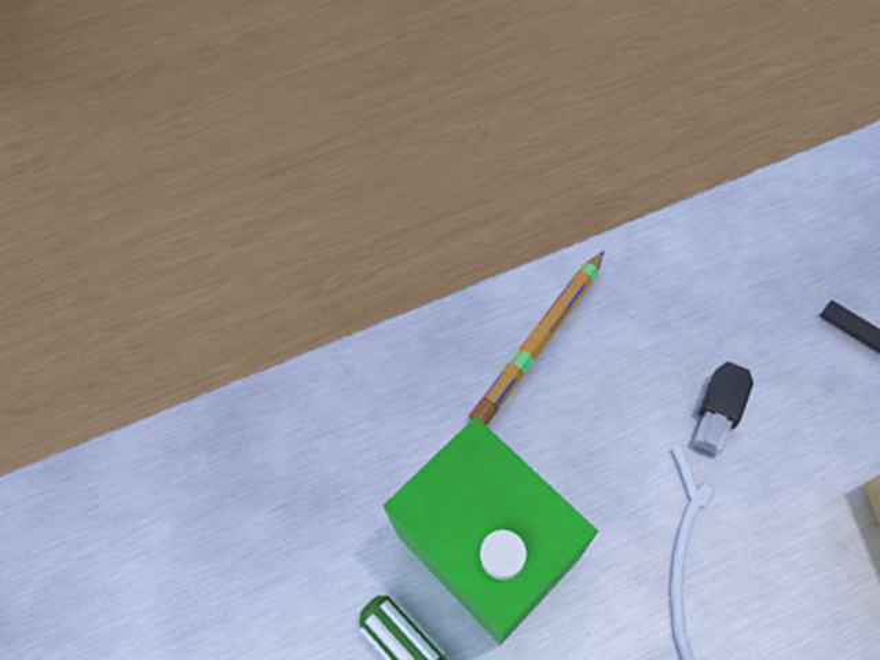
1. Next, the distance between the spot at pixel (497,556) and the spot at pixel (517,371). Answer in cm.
11.1
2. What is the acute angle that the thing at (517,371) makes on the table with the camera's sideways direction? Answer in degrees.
54
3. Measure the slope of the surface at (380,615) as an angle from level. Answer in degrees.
7
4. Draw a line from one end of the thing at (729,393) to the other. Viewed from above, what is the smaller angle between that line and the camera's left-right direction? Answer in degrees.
63
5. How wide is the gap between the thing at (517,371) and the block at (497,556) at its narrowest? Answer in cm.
1.4
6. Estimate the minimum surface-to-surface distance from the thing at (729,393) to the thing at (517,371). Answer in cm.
7.1
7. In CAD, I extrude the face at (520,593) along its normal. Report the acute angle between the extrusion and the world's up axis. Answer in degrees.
0
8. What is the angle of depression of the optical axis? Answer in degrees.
64
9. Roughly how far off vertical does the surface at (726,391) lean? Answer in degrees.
90
